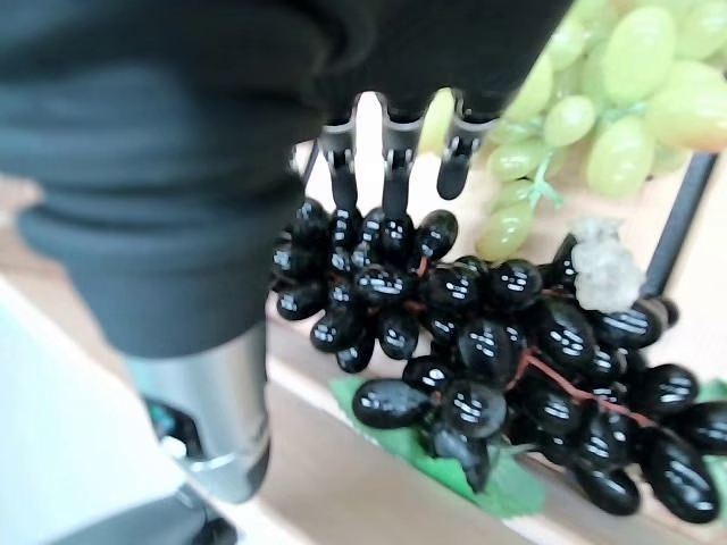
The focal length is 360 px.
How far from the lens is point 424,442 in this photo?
6.15 inches

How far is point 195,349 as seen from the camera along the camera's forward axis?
66 mm

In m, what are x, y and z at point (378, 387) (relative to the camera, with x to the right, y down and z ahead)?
(0.014, 0.043, 0.155)

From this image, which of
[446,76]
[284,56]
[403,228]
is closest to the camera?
[284,56]

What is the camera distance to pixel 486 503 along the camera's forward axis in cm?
14.2

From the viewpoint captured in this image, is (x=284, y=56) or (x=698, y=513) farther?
(x=698, y=513)

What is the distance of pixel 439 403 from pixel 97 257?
0.442 ft

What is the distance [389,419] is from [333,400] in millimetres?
36

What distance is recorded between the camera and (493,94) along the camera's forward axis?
8.8 cm

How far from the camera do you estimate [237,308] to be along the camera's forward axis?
66 millimetres

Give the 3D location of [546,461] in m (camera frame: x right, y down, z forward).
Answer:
(0.104, 0.090, 0.187)

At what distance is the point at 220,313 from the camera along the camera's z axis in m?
0.064

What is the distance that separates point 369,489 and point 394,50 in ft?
0.432

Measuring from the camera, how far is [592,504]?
168 mm

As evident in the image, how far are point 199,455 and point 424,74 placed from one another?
0.094 m

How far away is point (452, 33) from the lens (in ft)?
0.207

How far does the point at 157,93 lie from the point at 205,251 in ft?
0.071

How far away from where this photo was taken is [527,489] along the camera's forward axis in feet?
0.496

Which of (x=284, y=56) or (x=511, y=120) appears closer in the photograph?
(x=284, y=56)

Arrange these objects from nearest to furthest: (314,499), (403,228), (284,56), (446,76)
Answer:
1. (284,56)
2. (446,76)
3. (314,499)
4. (403,228)

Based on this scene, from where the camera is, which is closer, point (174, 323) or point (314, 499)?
point (174, 323)

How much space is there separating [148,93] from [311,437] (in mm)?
136

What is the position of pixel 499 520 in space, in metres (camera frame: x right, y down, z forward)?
(0.058, 0.088, 0.136)
